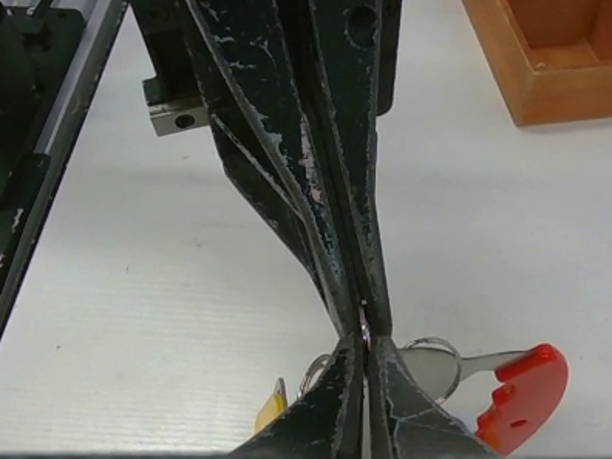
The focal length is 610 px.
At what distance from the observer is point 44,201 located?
1.343 feet

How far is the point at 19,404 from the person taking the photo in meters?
0.327

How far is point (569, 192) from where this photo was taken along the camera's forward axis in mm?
388

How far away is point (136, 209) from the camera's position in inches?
15.77

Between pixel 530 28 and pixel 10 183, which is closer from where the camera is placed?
pixel 10 183

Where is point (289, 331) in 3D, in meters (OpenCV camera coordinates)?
(-0.009, 0.058, 0.341)

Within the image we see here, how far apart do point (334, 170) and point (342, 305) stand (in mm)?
34

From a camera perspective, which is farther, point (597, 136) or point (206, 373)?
point (597, 136)

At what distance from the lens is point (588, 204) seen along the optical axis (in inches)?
15.00

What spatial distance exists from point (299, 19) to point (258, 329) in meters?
0.230

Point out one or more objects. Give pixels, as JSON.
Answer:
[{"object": "yellow key", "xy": [271, 407]}]

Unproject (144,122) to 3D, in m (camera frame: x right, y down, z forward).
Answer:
(-0.112, -0.074, 0.447)

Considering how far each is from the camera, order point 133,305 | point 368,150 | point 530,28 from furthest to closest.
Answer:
point 530,28
point 133,305
point 368,150

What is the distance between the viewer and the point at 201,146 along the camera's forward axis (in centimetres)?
43.0

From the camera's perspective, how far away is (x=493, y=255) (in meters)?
0.362

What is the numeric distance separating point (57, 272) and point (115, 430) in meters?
0.110

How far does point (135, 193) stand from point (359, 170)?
0.943ft

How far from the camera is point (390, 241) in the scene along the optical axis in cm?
37.3
